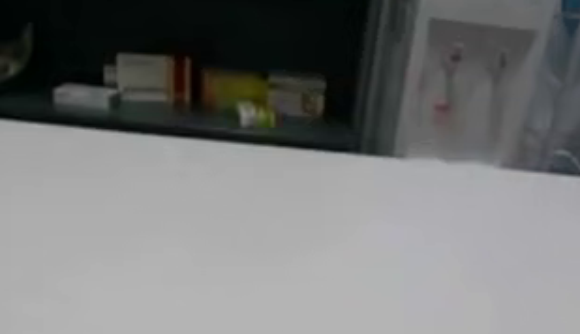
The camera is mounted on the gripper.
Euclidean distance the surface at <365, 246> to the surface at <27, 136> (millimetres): 273
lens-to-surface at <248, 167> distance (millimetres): 465
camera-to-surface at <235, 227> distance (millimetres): 379
